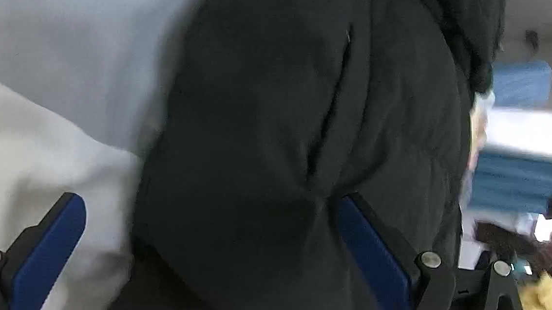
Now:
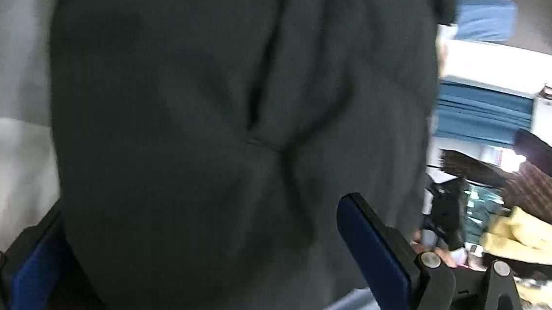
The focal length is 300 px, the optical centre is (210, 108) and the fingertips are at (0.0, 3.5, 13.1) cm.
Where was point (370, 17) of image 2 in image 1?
[405, 94]
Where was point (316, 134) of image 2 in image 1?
[355, 187]
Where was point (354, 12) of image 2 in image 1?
[392, 92]
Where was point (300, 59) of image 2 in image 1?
[349, 131]
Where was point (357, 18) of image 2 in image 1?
[394, 97]
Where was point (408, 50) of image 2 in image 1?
[438, 121]
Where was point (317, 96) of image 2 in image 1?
[358, 159]
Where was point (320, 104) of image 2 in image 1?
[360, 166]
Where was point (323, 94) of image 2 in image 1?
[362, 158]
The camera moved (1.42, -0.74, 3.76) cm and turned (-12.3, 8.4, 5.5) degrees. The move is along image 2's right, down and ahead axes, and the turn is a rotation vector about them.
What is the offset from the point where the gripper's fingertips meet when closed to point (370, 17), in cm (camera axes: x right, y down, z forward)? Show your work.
Same point in image 1: (405, 94)
Lens distortion: too large to triangulate
Estimated depth ≈ 14.6 cm
Right of the camera ≈ 9.0 cm
Down from the camera ≈ -5.1 cm
From the fingertips = (right, down, depth) - fingertips = (9.0, -5.1, 14.6) - (0.0, 3.5, 13.1) = (9.0, -8.6, 1.5) cm
Would the fingertips close on that exact spot? no
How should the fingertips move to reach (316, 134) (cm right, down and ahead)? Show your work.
Same point in image 1: (355, 187)
Lens distortion: too large to triangulate
Estimated depth ≈ 12.6 cm
Right of the camera ≈ 4.7 cm
Down from the camera ≈ 1.1 cm
From the fingertips = (right, down, depth) - fingertips = (4.7, 1.1, 12.6) - (0.0, 3.5, 13.1) = (4.7, -2.4, -0.5) cm
Would the fingertips close on that exact spot? no
